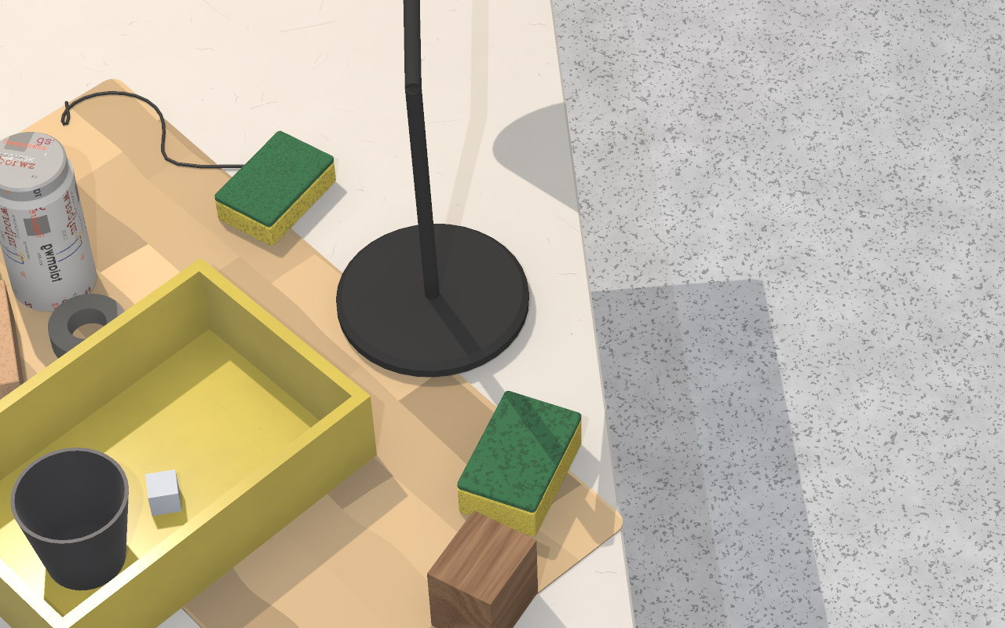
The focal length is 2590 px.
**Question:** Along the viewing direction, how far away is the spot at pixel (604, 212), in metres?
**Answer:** Roughly 3.10 meters

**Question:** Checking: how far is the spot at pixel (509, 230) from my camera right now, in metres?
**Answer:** Roughly 2.18 meters

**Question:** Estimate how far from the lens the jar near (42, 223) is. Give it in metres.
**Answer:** Roughly 2.04 meters

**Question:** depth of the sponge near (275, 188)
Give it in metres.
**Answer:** Roughly 2.17 meters

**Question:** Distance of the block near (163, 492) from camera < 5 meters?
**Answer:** Yes

